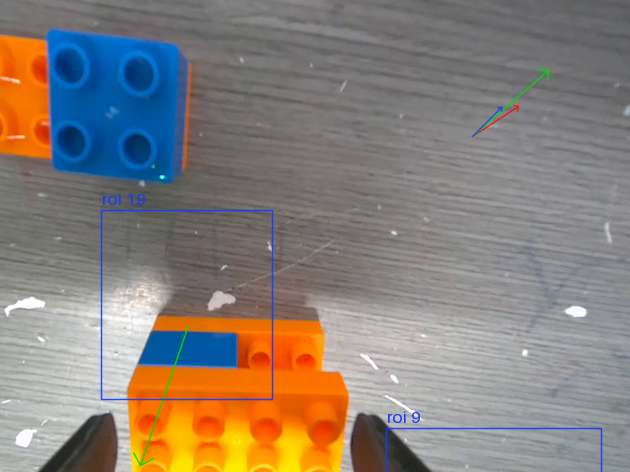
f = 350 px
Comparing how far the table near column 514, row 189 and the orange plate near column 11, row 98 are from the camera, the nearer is the orange plate.
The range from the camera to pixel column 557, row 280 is 147 millimetres.
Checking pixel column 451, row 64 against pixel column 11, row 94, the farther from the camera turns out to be pixel column 451, row 64.
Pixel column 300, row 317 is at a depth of 134 millimetres.
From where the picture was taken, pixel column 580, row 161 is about 135 millimetres away.
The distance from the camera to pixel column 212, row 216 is 117 millimetres.
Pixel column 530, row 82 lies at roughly 124 millimetres from the camera.
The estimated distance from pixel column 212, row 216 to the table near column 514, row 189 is 104 millimetres.
